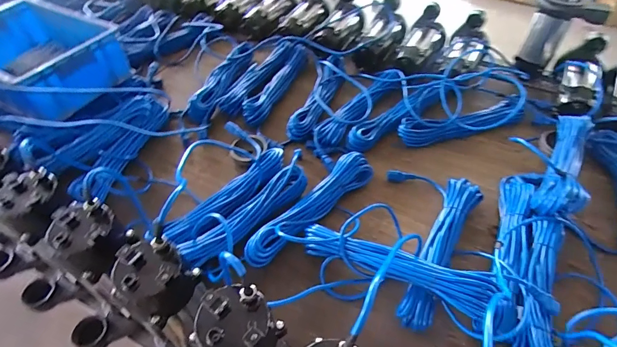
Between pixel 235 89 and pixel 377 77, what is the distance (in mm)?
428

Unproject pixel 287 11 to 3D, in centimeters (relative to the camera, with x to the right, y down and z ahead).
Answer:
(-7.7, -60.4, 131.9)

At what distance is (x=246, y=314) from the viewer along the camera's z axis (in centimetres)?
41.6

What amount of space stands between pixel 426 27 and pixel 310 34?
1.259 feet

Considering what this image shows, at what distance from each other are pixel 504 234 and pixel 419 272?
217 millimetres

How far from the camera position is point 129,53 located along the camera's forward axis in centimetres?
113.2

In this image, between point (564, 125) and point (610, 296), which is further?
point (564, 125)

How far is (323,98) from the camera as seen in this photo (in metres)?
0.987

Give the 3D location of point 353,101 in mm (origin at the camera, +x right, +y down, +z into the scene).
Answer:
(125, -199, 979)

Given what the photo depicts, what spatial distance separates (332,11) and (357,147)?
0.679 metres

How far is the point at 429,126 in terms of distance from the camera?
909 millimetres

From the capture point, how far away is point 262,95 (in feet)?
3.311

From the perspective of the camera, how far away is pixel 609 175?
816mm

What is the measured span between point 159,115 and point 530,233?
91.6 centimetres

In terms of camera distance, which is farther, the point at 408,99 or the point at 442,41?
the point at 442,41

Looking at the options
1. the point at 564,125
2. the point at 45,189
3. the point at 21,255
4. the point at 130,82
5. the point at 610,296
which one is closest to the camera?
the point at 45,189

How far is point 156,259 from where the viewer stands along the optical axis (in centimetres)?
46.5

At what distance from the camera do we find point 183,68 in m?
1.179

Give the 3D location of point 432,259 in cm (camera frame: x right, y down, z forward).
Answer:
(23.0, 15.9, 65.9)

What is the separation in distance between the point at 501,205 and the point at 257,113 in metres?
0.641

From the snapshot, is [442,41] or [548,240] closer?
[548,240]

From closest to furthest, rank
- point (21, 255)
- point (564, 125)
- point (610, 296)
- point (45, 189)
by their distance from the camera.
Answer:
point (45, 189) < point (610, 296) < point (21, 255) < point (564, 125)

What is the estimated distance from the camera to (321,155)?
2.833ft
